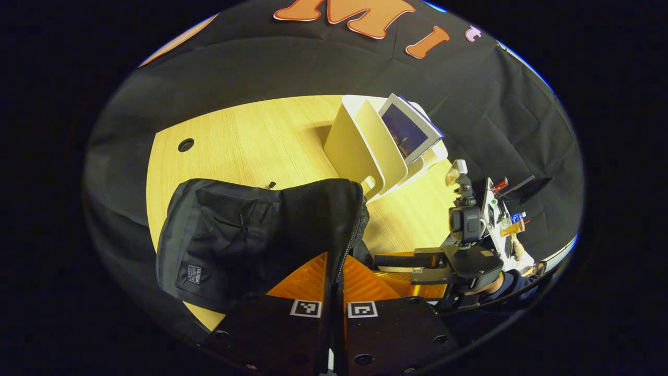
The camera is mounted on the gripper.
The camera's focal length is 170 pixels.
the point at column 193, row 230 distance from viewpoint	225 millimeters
the point at column 343, row 240 vs the point at column 231, row 138 farther	The point at column 231, row 138
depth to the point at column 303, row 282	91 millimeters
range to the point at column 240, row 194	282 millimeters
